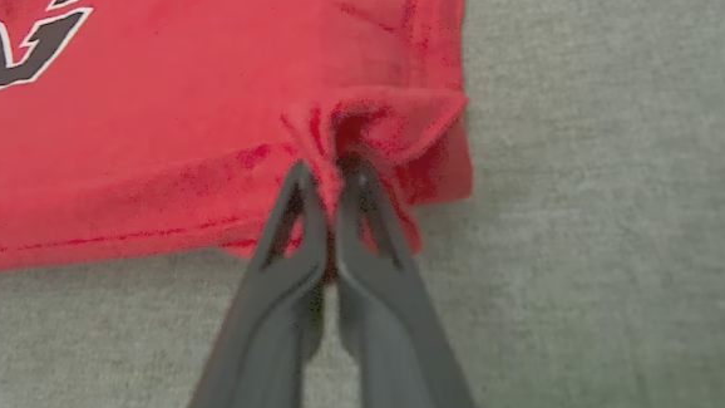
[request] Is the point at column 181, row 352 nearer to the point the photo was taken from than the point at column 99, row 101? True or false?
[reply] True.
[request] I'd like to know which is nearer the camera: the point at column 708, row 60 or the point at column 31, row 103.
[reply] The point at column 708, row 60.
[request] Judging from the image, how far is the point at column 54, row 144 from the point at column 188, row 52?
[reply] Roughly 0.049 m.
[request] So how far is the point at column 99, row 101 from the point at column 181, row 352?
[reply] Roughly 0.085 m.
[request] what depth is the point at column 708, row 270 at
[reply] Roughly 0.133 m.
[request] How far away from the viewer does the point at column 54, row 144 sit?
[reply] Roughly 0.178 m.
[request] What's the camera depth reading for the point at column 188, row 52?
[reply] Roughly 0.184 m.
[request] Taking depth into account, what's the distance between the point at column 708, row 60 and the point at column 708, row 270?
[reply] Roughly 0.056 m.
